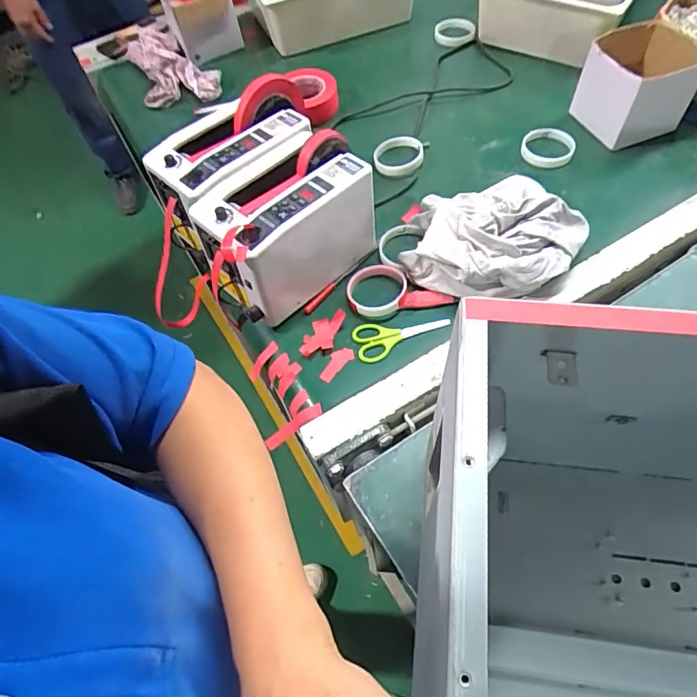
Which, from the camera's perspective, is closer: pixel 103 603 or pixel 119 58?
pixel 103 603

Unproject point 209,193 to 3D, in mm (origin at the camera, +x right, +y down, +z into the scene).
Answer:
(-177, -197, 616)

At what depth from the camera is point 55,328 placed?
280 mm

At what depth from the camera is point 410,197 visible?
0.80 m

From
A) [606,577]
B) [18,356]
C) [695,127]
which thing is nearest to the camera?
[18,356]

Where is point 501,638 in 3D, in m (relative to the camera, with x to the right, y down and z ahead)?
(0.143, 0.272, 0.455)

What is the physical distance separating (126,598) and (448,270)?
541 mm

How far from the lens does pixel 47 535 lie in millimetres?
198

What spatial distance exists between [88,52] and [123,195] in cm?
84.2

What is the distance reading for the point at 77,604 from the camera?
196mm

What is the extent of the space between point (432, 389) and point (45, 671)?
1.565 feet

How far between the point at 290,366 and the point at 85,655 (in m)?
0.46

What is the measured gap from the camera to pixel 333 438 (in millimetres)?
578

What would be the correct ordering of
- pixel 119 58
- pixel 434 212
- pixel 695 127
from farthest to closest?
pixel 119 58 → pixel 695 127 → pixel 434 212

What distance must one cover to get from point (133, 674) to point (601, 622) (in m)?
0.45

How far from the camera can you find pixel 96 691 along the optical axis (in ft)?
0.63

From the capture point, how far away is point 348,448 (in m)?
0.57

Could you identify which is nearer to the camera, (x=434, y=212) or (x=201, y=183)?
(x=201, y=183)

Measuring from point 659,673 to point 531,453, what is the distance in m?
0.22

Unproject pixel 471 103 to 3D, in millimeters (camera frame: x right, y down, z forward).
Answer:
(233, -463, 915)

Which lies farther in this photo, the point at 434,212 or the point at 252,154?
the point at 434,212

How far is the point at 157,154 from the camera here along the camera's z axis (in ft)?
2.15

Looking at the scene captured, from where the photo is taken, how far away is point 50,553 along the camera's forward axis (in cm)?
19.6
